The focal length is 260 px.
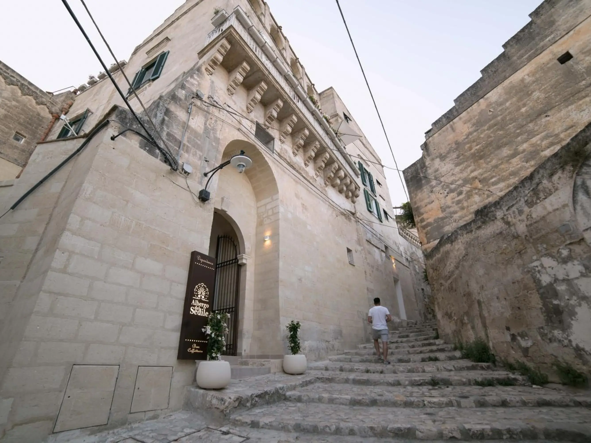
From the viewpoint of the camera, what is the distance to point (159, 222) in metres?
4.28

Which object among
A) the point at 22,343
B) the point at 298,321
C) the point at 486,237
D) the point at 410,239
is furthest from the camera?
the point at 410,239

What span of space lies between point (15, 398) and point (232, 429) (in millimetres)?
2189

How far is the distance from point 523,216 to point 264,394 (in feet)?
16.0

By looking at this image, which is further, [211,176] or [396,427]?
[211,176]

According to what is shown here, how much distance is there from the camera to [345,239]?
10705 millimetres

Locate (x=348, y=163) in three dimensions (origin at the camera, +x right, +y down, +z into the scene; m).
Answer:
(2.57, -2.85, 12.75)

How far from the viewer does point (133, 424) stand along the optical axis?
317 cm

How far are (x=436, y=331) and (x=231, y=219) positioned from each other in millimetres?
7230

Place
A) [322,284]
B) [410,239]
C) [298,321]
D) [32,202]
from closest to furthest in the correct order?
[32,202] < [298,321] < [322,284] < [410,239]

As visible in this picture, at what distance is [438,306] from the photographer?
23.8 ft

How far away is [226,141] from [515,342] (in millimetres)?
7097

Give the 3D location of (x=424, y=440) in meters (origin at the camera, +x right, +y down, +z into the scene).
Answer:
(1.25, 2.15, 2.57)

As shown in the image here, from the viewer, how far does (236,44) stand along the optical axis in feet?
23.4

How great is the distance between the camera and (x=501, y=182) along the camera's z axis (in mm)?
8107

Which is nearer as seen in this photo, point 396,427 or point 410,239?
point 396,427

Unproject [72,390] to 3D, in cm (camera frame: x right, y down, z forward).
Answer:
(-250, 189, 278)

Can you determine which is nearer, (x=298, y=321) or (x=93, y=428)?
(x=93, y=428)

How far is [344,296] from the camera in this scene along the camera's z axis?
358 inches

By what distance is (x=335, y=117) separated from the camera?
1642 centimetres

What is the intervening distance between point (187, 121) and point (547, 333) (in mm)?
7271

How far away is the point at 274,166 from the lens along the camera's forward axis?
320 inches

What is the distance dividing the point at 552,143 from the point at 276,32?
12659 mm
